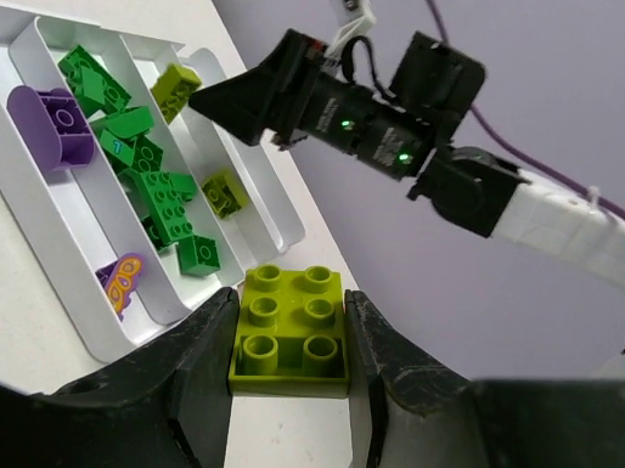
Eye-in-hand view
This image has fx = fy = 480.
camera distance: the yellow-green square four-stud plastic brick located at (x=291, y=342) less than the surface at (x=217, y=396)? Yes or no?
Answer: No
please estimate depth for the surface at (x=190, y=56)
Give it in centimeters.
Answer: 58.5 centimeters
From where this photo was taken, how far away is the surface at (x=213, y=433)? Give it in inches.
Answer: 4.0 inches
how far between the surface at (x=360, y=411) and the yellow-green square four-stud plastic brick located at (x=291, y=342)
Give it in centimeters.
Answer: 4.3 centimeters
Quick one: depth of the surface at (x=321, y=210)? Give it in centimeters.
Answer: 82.8 centimeters
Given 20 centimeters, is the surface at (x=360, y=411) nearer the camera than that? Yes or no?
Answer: Yes
